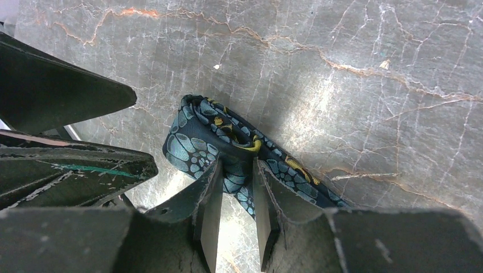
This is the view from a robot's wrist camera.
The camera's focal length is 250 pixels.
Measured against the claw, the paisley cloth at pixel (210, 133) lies left.
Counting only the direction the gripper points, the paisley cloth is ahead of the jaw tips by 10 millimeters.
